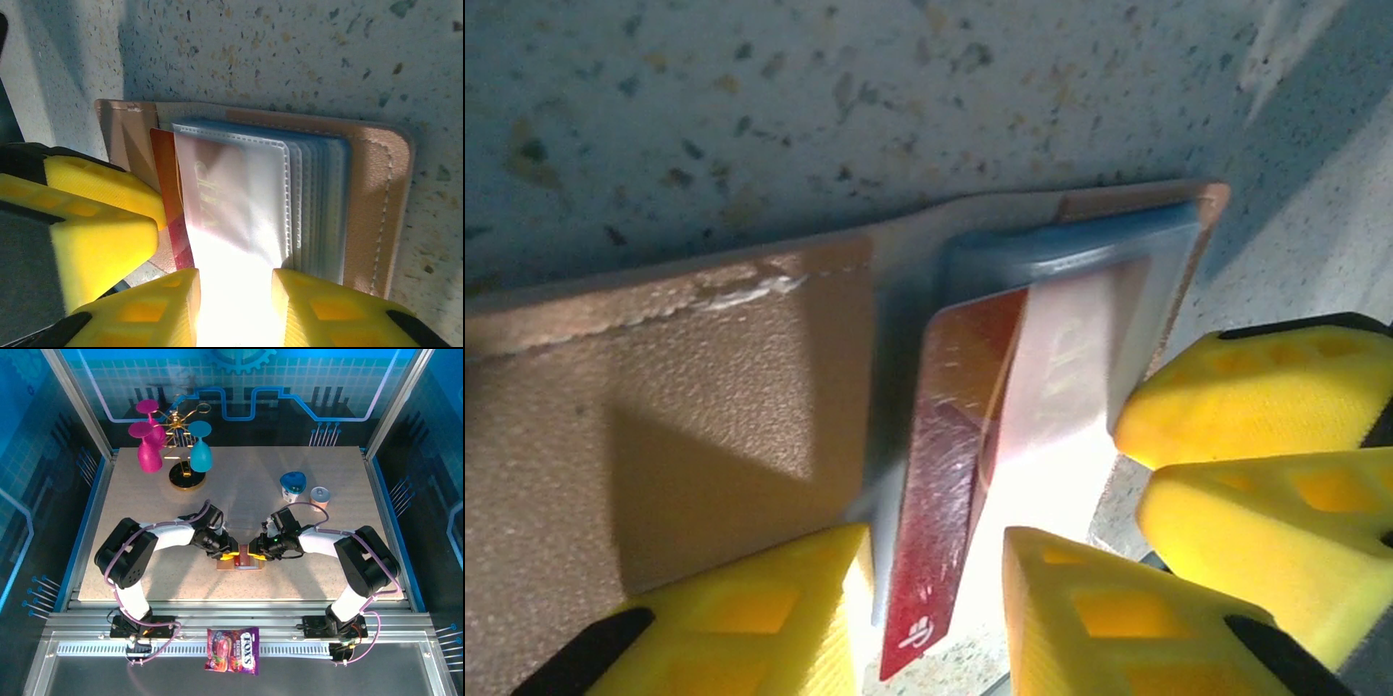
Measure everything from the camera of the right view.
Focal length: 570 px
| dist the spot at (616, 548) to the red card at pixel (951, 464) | 5cm. |
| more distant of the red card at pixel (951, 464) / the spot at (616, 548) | The red card at pixel (951, 464). |
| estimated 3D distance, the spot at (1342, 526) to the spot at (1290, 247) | 15cm. |
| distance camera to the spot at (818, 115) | 7cm. |
